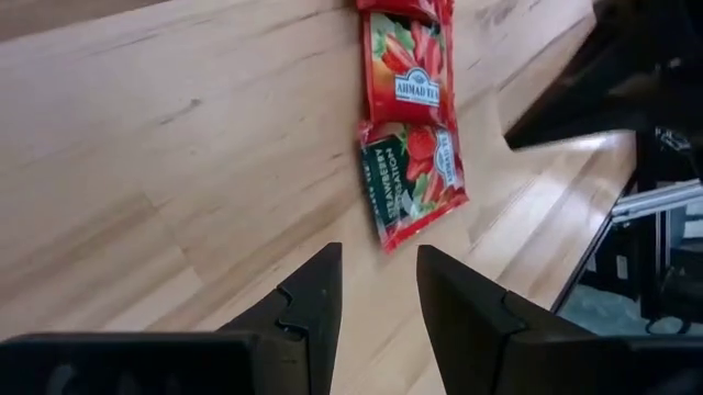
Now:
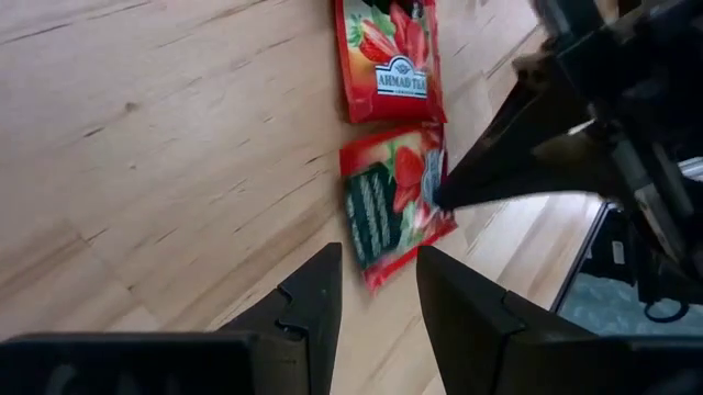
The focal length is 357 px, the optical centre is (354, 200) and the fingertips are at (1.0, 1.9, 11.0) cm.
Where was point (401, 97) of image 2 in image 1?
[416, 103]
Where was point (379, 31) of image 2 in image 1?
[400, 44]
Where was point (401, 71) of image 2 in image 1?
[417, 81]
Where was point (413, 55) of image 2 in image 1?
[429, 67]
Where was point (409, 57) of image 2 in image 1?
[425, 69]
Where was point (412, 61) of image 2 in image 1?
[428, 73]
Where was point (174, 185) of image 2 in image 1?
[223, 170]
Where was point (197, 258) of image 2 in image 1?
[238, 230]
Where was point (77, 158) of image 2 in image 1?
[153, 141]
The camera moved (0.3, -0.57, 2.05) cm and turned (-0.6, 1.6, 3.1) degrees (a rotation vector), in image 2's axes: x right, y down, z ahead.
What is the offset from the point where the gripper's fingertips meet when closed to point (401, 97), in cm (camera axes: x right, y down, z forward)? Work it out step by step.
In image 1: (416, 103)
Lens distortion: small
With the camera's turn undone = (416, 103) rotated by (0.6, -1.6, -3.1) degrees = (401, 96)
Parallax in y = 96 - 97 = -1 px, too small to triangulate
Depth ≈ 15.6 cm
Right of the camera = (x - centre x) × depth / focal length = (401 - 354) × 15.6 / 357 = 2.1 cm
Down from the camera = (y - centre y) × depth / focal length = (97 - 200) × 15.6 / 357 = -4.5 cm
Offset = (right, down, depth) - fingertips = (2.1, -4.5, 15.6) - (1.0, 1.9, 11.0) = (1.1, -6.4, 4.6) cm
Between the fingers? no
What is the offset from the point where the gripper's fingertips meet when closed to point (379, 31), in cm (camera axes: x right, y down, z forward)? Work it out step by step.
In image 1: (400, 44)
Lens distortion: small
With the camera's turn undone = (400, 44) rotated by (0.6, -1.6, -3.1) degrees = (381, 38)
Parallax in y = 38 - 31 = 7 px, too small to triangulate
Depth ≈ 14.8 cm
Right of the camera = (x - centre x) × depth / focal length = (379 - 354) × 14.8 / 357 = 1.0 cm
Down from the camera = (y - centre y) × depth / focal length = (31 - 200) × 14.8 / 357 = -7.0 cm
Offset = (right, down, depth) - fingertips = (1.0, -7.0, 14.8) - (1.0, 1.9, 11.0) = (0.0, -8.9, 3.8) cm
Between the fingers? no
